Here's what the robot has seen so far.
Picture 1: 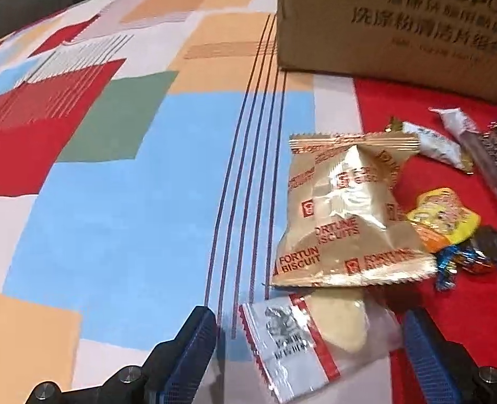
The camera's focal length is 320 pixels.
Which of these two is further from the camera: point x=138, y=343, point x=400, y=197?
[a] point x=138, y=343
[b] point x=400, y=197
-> [b]
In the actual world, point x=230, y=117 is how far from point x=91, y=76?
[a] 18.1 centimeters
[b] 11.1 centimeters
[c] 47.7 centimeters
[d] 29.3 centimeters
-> [a]
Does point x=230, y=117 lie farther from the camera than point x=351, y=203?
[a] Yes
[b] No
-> [a]
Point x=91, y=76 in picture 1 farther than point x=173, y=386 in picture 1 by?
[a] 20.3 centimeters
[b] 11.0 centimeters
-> [a]
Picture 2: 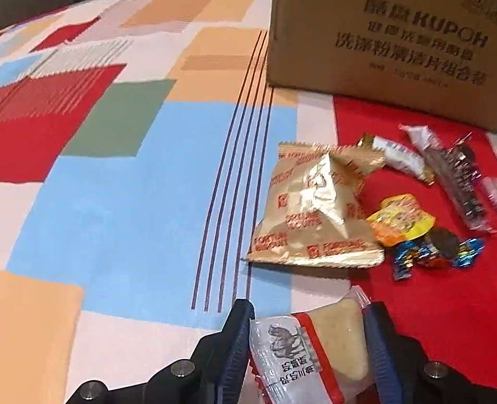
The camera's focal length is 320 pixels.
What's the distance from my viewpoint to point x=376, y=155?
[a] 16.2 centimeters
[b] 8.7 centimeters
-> [a]
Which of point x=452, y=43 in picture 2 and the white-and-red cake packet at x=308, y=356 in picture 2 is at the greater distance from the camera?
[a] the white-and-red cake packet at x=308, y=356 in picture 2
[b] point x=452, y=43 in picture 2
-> [b]
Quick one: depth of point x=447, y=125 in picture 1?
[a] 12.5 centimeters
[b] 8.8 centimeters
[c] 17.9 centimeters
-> [c]
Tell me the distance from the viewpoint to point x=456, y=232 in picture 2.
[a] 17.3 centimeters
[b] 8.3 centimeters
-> [a]
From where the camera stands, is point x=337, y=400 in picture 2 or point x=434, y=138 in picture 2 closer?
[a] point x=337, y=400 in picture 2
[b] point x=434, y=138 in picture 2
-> [a]
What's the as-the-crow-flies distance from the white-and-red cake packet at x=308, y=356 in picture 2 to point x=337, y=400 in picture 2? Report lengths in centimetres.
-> 2.0 centimeters
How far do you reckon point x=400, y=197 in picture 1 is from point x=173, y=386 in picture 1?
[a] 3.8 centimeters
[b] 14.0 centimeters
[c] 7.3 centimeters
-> [b]
